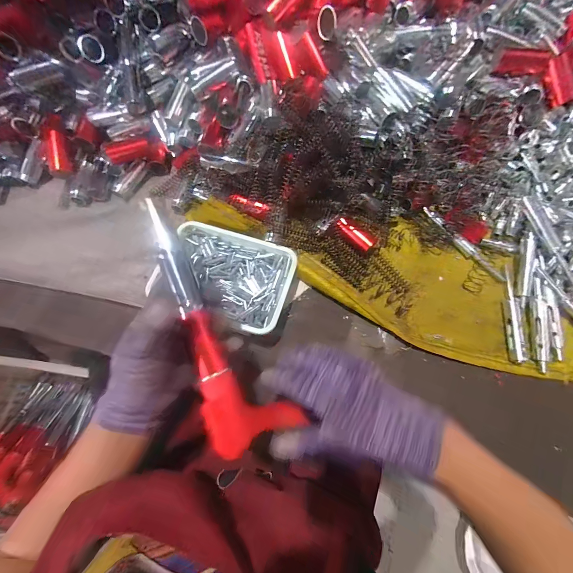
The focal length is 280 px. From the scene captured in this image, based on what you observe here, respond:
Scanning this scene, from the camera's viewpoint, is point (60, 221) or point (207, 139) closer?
point (207, 139)

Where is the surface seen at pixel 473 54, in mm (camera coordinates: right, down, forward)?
(257, -320, 389)

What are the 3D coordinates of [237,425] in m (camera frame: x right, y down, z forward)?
(-0.043, 0.124, 0.249)

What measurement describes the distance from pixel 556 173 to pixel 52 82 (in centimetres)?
73.9

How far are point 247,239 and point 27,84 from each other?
1.250ft

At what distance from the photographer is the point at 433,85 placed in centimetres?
37.5

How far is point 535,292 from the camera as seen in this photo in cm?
39.8

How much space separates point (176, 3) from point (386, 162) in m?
0.385

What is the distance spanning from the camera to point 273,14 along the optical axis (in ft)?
1.134

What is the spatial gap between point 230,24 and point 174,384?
18.63 inches

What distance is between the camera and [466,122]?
0.400 metres

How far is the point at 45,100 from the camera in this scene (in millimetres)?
415

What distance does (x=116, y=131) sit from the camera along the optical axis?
0.447 metres

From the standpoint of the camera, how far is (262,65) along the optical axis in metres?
0.359

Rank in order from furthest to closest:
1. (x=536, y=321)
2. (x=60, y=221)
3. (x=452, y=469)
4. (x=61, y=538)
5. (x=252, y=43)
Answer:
(x=60, y=221)
(x=536, y=321)
(x=252, y=43)
(x=452, y=469)
(x=61, y=538)

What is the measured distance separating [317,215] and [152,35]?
1.138 ft

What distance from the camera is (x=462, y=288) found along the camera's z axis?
0.412 metres

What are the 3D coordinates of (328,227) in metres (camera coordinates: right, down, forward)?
(0.063, -0.089, 0.423)

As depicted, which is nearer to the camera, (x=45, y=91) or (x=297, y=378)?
(x=297, y=378)

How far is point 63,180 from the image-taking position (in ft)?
1.494

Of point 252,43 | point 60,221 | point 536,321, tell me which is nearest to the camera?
point 252,43

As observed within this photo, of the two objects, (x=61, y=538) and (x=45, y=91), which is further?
(x=45, y=91)
